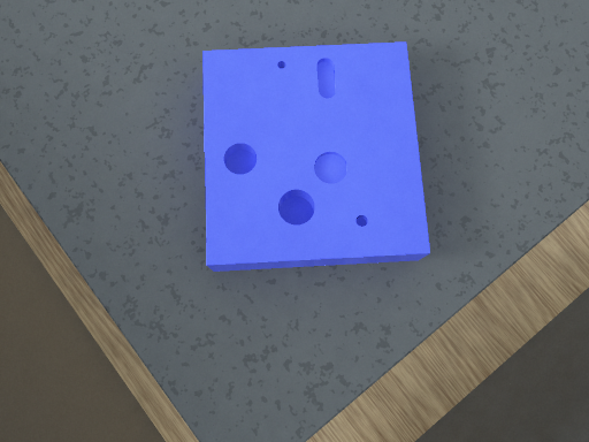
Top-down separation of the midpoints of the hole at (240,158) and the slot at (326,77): 0.12 m
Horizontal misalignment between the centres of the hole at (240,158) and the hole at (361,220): 0.13 m
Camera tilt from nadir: 13 degrees
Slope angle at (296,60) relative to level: 0 degrees
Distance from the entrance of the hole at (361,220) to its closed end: 0.01 m
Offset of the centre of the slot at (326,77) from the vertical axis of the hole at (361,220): 0.14 m
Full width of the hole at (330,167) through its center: 0.03 m
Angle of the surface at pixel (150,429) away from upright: 1 degree
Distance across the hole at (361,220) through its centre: 0.01 m
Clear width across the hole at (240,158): 0.03 m
